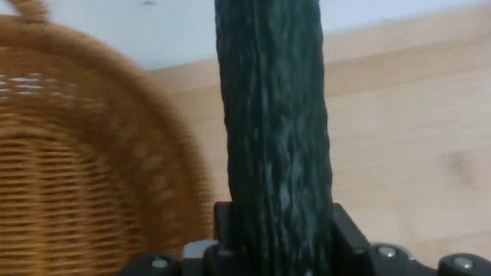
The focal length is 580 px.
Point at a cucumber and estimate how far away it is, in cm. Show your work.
Location: (267, 2)
Opposite edges: (225, 114), (325, 107)
Apparent size = sqrt((325 - 225)^2 + (114 - 107)^2) = 100 px
Physical size: about 2.7 cm
Depth = focal length * physical size / apparent size = 580 * 2.7 / 100 = 15.7 cm
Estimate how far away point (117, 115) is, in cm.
34.9
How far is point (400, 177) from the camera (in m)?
0.34
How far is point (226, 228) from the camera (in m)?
0.16
